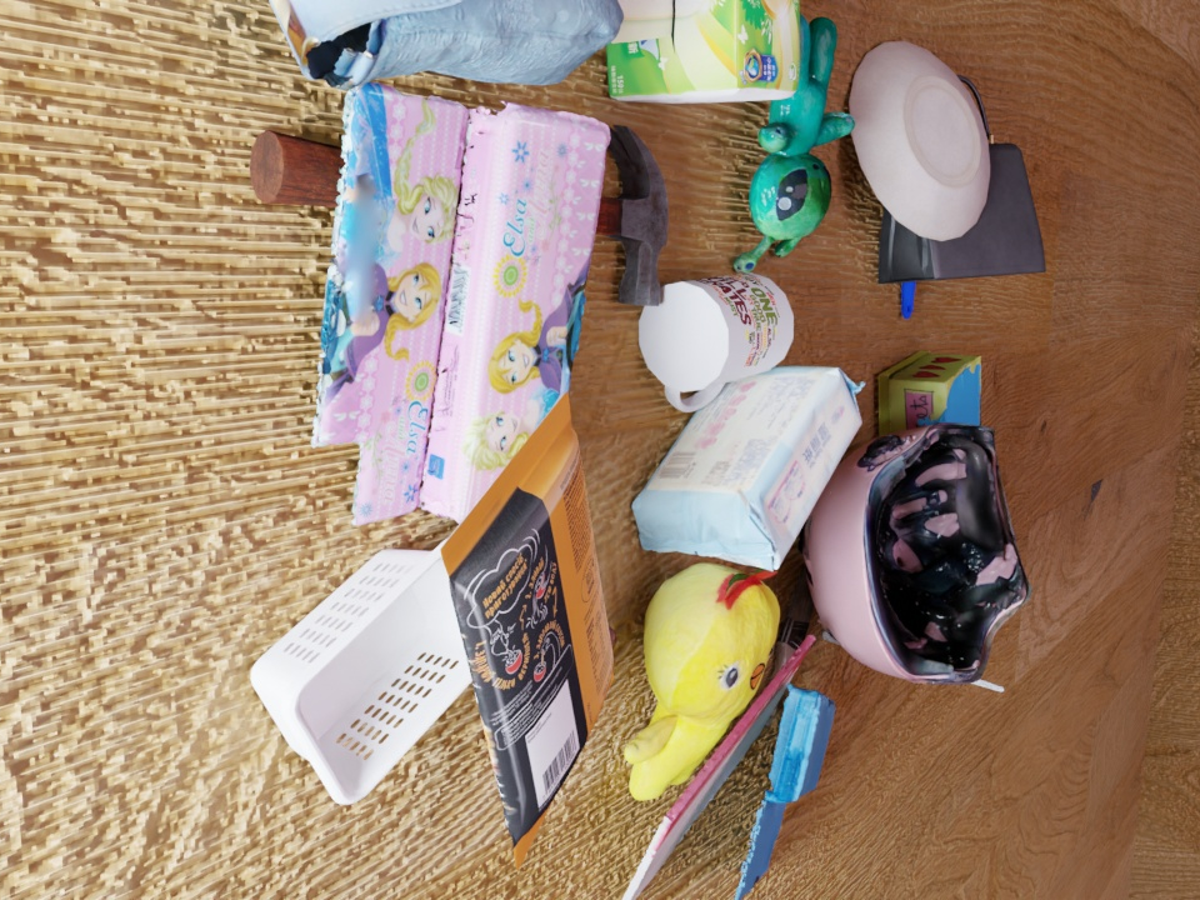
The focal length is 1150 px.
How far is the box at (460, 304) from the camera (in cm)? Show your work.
Opposite edges: (438, 97), (380, 521)
Physical size across the line of sight ~ 22.7 cm
Size in the image = sqrt((438 - 380)**2 + (521 - 97)**2) = 428 px
Depth = focal length * physical size / size in the image = 1150 * 22.7 / 428 = 61.0 cm
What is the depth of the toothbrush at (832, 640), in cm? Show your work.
Opposite edges: (822, 634), (1005, 691)
Physical size across the line of sight ~ 18.1 cm
Size in the image = sqrt((1005 - 822)**2 + (691 - 634)**2) = 192 px
Depth = focal length * physical size / size in the image = 1150 * 18.1 / 192 = 108.4 cm
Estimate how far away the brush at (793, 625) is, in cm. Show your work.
Opposite edges: (800, 565), (785, 666)
Physical size across the line of sight ~ 9.3 cm
Size in the image = sqrt((800 - 785)**2 + (666 - 565)**2) = 102 px
Depth = focal length * physical size / size in the image = 1150 * 9.3 / 102 = 104.9 cm
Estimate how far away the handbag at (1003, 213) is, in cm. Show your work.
Opposite edges: (879, 233), (1041, 234)
Physical size across the line of sight ~ 16.0 cm
Size in the image = sqrt((1041 - 879)**2 + (234 - 233)**2) = 162 px
Depth = focal length * physical size / size in the image = 1150 * 16.0 / 162 = 113.6 cm
